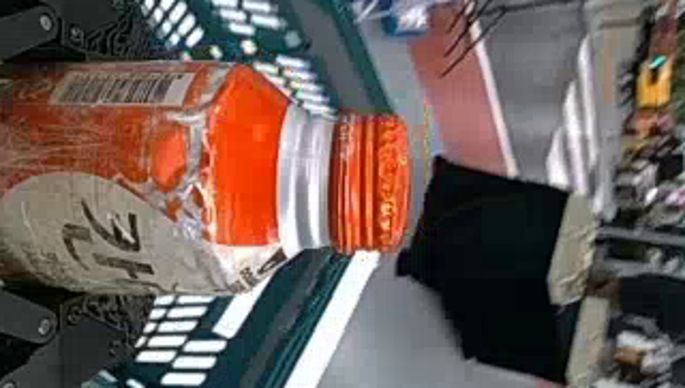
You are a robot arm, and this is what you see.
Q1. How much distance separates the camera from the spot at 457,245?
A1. 2.87 m.

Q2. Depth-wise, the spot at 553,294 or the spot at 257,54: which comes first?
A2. The spot at 257,54 sits closer.

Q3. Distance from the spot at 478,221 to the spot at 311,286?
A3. Approximately 2.59 m.

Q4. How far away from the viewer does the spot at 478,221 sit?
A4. I'd say 2.82 m.

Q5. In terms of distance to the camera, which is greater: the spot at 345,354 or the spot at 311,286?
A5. The spot at 345,354 is more distant.

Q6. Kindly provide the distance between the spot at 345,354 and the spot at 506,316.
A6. Best guess: 1.15 m.

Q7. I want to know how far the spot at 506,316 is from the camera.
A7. Depth: 3.00 m.

